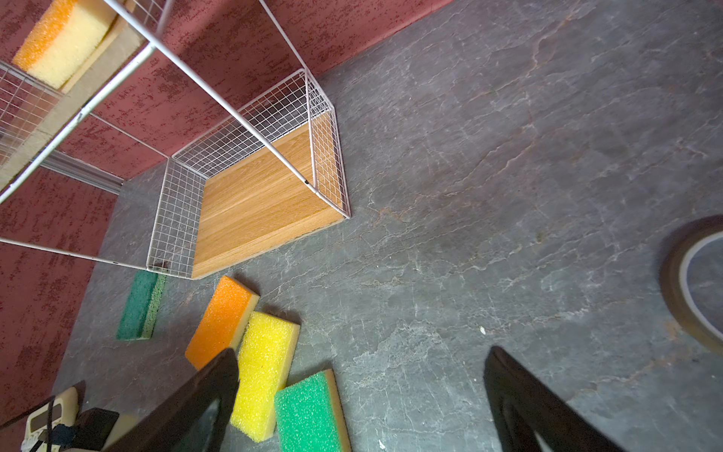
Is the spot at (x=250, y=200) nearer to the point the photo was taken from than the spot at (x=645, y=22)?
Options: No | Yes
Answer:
No
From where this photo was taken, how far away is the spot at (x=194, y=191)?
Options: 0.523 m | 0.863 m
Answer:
0.523 m
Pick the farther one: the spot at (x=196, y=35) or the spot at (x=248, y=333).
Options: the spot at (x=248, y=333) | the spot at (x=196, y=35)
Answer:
the spot at (x=196, y=35)
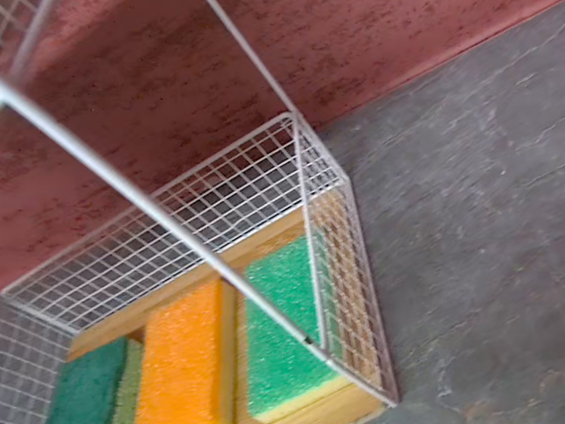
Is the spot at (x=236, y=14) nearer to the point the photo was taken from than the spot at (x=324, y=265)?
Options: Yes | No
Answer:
No
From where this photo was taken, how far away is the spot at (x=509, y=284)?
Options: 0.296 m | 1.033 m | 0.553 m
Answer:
0.296 m
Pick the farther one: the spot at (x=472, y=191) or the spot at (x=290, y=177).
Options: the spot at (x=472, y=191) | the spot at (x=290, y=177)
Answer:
the spot at (x=290, y=177)
